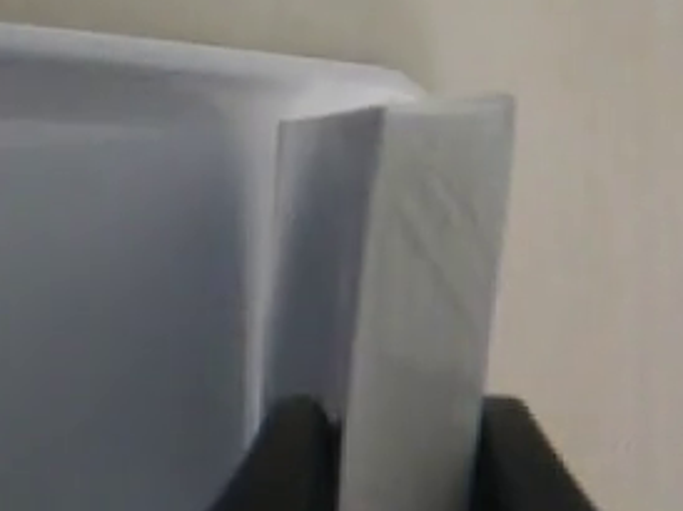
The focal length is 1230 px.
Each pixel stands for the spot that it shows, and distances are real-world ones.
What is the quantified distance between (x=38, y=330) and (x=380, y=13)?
0.14 metres

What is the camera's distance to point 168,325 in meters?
0.30

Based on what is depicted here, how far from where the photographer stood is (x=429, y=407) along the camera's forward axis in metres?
0.10

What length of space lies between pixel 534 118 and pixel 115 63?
16.4 centimetres

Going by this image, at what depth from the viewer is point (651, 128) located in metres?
0.45

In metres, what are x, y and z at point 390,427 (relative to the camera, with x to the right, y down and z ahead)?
(0.004, 0.014, 0.102)

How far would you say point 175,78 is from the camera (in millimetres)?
297

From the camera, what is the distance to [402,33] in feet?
1.17

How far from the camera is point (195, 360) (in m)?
0.31

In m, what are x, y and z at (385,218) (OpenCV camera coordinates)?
(0.004, -0.003, 0.101)

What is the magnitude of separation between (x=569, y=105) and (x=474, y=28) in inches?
2.17

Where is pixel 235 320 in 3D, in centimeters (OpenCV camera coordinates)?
(-2.7, 1.6, 31.8)

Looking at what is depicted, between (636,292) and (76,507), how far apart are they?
0.767 ft

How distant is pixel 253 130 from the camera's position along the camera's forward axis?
0.32m

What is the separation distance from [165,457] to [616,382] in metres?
0.20

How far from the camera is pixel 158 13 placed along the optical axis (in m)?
0.30

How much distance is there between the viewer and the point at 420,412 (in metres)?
0.10
